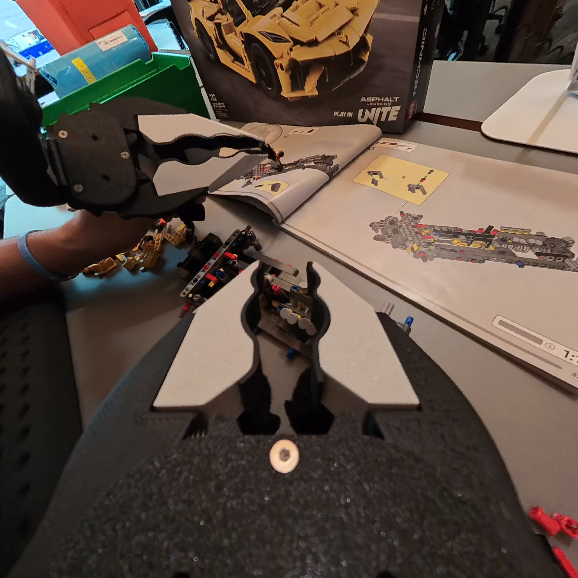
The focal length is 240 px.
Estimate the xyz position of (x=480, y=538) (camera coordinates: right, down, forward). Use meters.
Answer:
(0.031, 0.041, 0.040)

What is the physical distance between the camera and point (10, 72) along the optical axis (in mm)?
114

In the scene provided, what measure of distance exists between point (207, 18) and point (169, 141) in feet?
1.052

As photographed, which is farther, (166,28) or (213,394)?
(166,28)

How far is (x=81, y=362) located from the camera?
23.9 cm

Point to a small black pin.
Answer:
(278,159)

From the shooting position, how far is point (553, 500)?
12.0 centimetres

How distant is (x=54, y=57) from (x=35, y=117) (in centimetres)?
360.8

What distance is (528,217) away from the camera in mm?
206

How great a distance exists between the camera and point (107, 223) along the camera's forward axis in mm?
236

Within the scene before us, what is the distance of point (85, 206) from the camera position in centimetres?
18.8

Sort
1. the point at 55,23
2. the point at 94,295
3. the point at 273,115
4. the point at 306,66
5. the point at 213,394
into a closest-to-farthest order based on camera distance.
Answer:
1. the point at 213,394
2. the point at 94,295
3. the point at 306,66
4. the point at 273,115
5. the point at 55,23

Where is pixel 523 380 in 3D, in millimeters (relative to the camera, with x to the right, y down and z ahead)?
(144, 56, 149)

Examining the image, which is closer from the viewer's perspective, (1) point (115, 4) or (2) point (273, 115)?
(2) point (273, 115)

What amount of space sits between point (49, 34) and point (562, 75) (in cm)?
173.3

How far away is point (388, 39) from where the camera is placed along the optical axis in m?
0.259

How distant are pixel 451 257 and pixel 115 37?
134.3cm

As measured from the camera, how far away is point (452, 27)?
1.514 m
